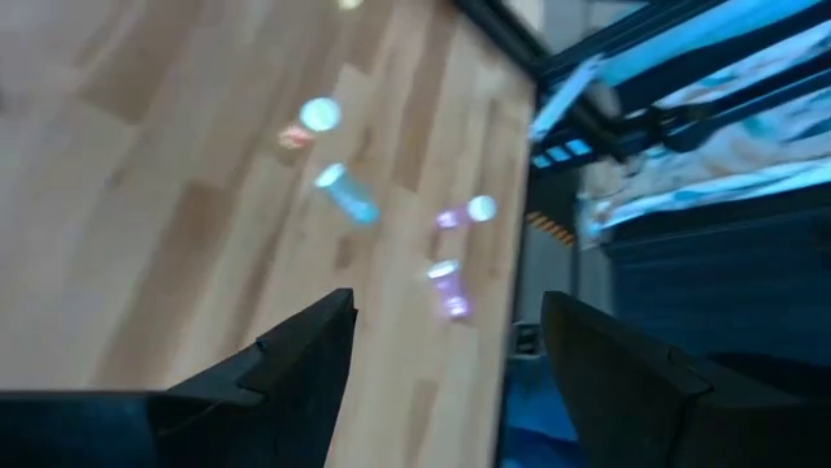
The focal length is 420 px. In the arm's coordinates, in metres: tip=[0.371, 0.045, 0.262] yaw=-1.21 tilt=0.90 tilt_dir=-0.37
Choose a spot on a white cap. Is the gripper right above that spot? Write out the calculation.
White cap: at (321, 109)
Where the gripper would land: (199, 338)
Offset right in the picture: about 0.056 m
Offset up in the picture: about 0.184 m
Picture right, in the arm's axes = (cos(yaw), sin(yaw)) = (cos(-1.21), sin(-1.21)) = (0.353, -0.936)
Picture up, in the arm's axes = (-sin(yaw), cos(yaw)) = (0.936, 0.353)
Move = offset right * picture right + offset up * picture up = 0.056 * (0.353, -0.936) + 0.184 * (0.936, 0.353) = (0.192, 0.013) m
New position = tip + move = (0.371, 0.045) + (0.192, 0.013) = (0.563, 0.058) m
Distance to move = sqrt(0.192^2 + 0.013^2) = 0.192 m
Lined up (within 0.02 m)? 0.192 >= 0.02, so no
